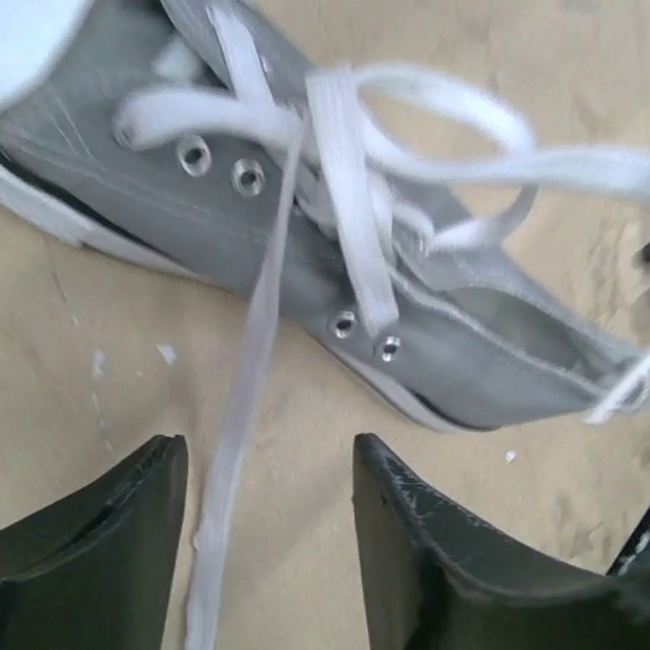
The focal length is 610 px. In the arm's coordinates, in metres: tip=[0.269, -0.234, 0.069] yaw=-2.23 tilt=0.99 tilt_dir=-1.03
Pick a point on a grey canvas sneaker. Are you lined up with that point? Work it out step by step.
Grey canvas sneaker: pixel (138, 116)
Where the gripper would land if lowered vertically: (189, 431)
Error right in the picture ≈ -0.032 m
Error up in the picture ≈ 0.078 m
Picture right, in the arm's axes = (cos(yaw), sin(yaw)) = (cos(-2.23), sin(-2.23)) = (-0.612, -0.790)
Picture up, in the arm's axes = (-sin(yaw), cos(yaw)) = (0.790, -0.612)
Move = error right * picture right + error up * picture up = -0.032 * (-0.612, -0.790) + 0.078 * (0.790, -0.612) = (0.081, -0.022) m
Target = tip + move = (0.269, -0.234) + (0.081, -0.022) = (0.350, -0.256) m
Length of the move = sqrt(0.081^2 + (-0.022)^2) = 0.084 m
Lined up (within 0.02 m)? 0.084 >= 0.02, so no
